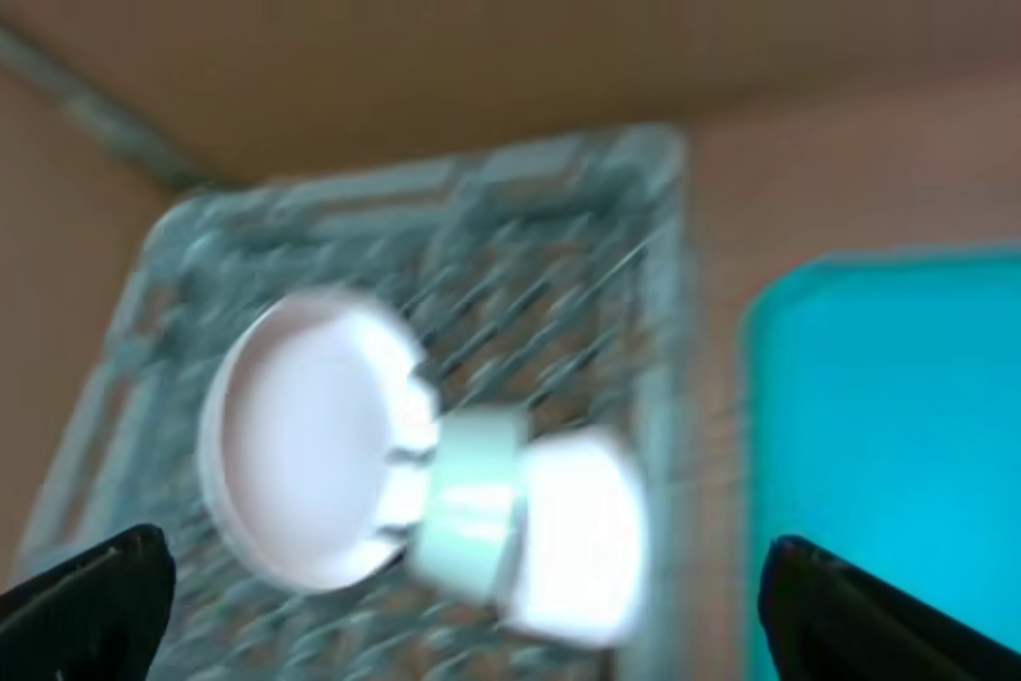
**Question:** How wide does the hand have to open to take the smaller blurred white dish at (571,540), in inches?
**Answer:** 2.4 in

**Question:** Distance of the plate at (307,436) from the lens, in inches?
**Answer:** 16.1 in

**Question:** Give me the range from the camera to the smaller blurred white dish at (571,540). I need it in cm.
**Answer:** 30.4 cm

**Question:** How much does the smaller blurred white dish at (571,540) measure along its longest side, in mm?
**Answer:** 113 mm

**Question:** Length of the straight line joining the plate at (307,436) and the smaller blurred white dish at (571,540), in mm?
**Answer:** 193 mm

